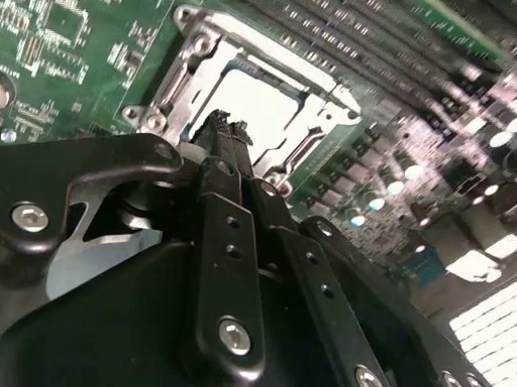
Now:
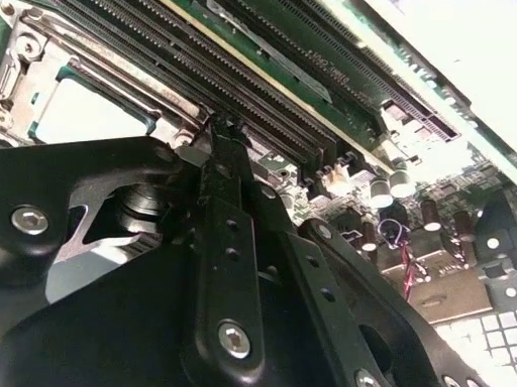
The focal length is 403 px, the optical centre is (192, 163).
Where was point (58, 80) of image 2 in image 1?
[222, 74]
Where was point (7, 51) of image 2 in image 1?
[179, 54]
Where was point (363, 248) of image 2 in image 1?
[485, 192]
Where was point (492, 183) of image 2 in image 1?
out of view
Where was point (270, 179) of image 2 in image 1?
[396, 143]
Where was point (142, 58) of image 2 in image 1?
[299, 42]
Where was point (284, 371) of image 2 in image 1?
on the gripper
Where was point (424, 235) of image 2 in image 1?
out of view
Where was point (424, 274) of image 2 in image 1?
out of view
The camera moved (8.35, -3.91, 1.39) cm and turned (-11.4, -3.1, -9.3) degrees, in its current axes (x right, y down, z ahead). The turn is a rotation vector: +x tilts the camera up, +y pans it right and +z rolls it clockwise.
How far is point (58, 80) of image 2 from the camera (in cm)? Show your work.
In image 1: (222, 74)
Lens distortion: small
Without the rotation = (222, 74) rotated by (11.4, 3.1, 9.3) degrees = (269, -7)
Parallax in x = 269 - 58 = 211 px
Pixels from centre = 269 - 192 = 77 px
Depth = (focal length * move right - pixels from centre * move ahead) / parallax = (403 * 8.35 - 77 * 1.39) / 211 = (3365.05 - 107.03) / 211 = 3258.02 / 211 = 15.4 cm
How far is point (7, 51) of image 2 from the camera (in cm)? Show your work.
In image 1: (179, 54)
Lens distortion: small
Without the rotation = (179, 54) rotated by (11.4, 3.1, 9.3) degrees = (227, -37)
Parallax in x = 227 - 7 = 220 px
Pixels from centre = 227 - 192 = 35 px
Depth = (focal length * move right - pixels from centre * move ahead) / parallax = (403 * 8.35 - 35 * 1.39) / 220 = (3365.05 - 48.65) / 220 = 3316.4 / 220 = 15.1 cm
